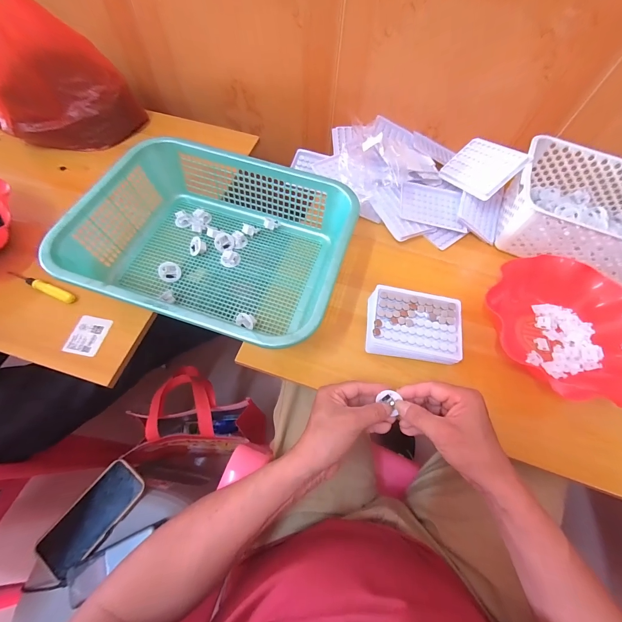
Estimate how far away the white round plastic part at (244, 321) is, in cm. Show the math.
Edges: (235, 316), (256, 324)
True span ≈ 3.3 cm
Span in the image = √((256 − 235)² + (324 − 316)²) = 22 px
Focal length ≈ 290 px
Distance from the camera = focal length × true span ÷ span in the image = 290 × 3.3 ÷ 22 = 43.5 cm
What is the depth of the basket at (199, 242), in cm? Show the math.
Edges: (58, 219), (327, 305)
True span ≈ 44.8 cm
Span in the image = √((327 − 58)² + (305 − 219)²) = 282 px
Distance from the camera = focal length × true span ÷ span in the image = 290 × 44.8 ÷ 282 = 46.1 cm
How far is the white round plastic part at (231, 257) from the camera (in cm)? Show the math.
Edges: (220, 258), (240, 258)
True span ≈ 3.5 cm
Span in the image = 240 − 220 = 20 px
Distance from the camera = focal length × true span ÷ span in the image = 290 × 3.5 ÷ 20 = 50.8 cm
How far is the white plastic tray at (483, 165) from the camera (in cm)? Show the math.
Edges: (439, 176), (527, 155)
True span ≈ 16.6 cm
Span in the image = √((527 − 439)² + (176 − 155)²) = 90 px
Distance from the camera = focal length × true span ÷ span in the image = 290 × 16.6 ÷ 90 = 53.5 cm
